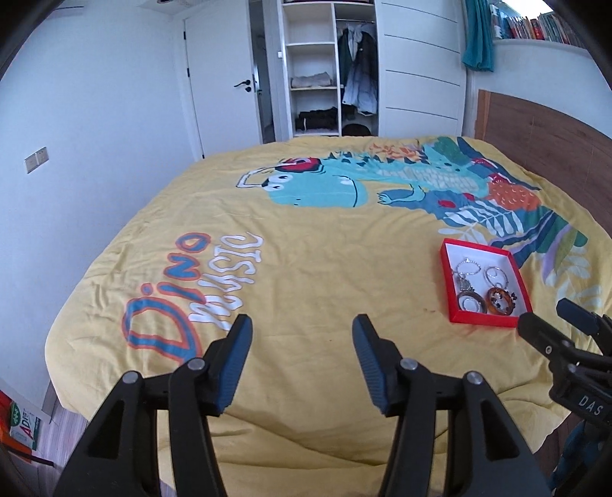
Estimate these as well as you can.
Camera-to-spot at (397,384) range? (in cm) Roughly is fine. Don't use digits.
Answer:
seven centimetres
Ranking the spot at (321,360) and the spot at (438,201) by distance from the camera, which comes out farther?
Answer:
the spot at (438,201)
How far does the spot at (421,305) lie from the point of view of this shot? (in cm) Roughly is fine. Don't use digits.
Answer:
thirty-eight centimetres
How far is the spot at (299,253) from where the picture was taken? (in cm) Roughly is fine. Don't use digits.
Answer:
fifty-two centimetres
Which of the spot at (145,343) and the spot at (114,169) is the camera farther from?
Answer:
the spot at (114,169)
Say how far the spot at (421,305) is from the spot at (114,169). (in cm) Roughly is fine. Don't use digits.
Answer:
one hundred eighty-five centimetres
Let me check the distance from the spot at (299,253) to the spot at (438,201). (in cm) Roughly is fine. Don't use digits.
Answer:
fifty centimetres
